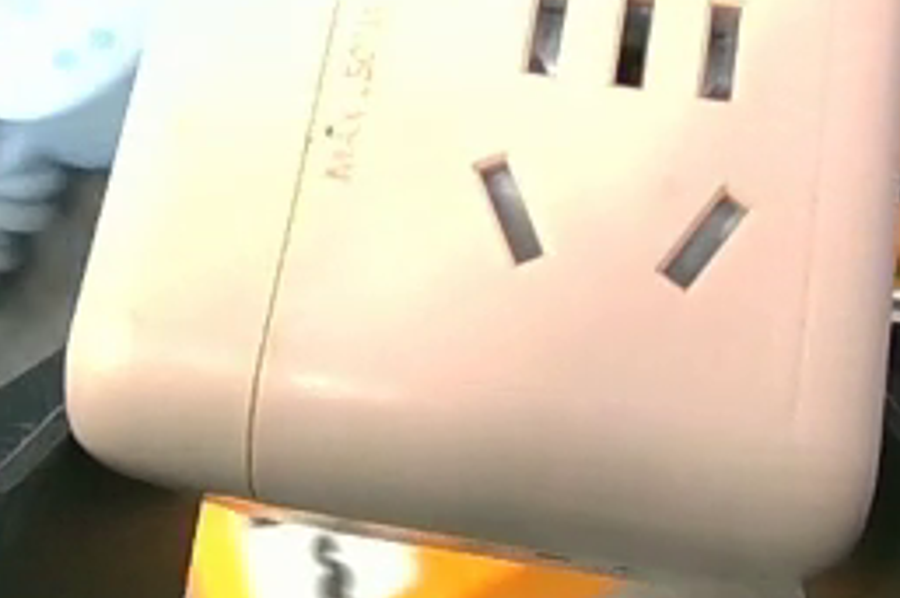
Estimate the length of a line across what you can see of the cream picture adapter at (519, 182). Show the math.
True size ≈ 5.6 cm
Edges: (126, 125), (895, 237)
Size in pixels = sqrt((895 - 126)^2 + (237 - 125)^2) = 777 px
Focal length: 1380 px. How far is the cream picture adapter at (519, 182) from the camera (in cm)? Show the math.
Depth = focal length * true size / size in pixels = 1380 * 5.6 / 777 = 9.9 cm
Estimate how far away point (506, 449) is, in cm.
9.2
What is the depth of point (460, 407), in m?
0.092
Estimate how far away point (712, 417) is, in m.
0.091
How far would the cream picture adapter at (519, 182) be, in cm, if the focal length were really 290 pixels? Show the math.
Depth = focal length * true size / size in pixels = 290 * 5.6 / 777 = 2.1 cm
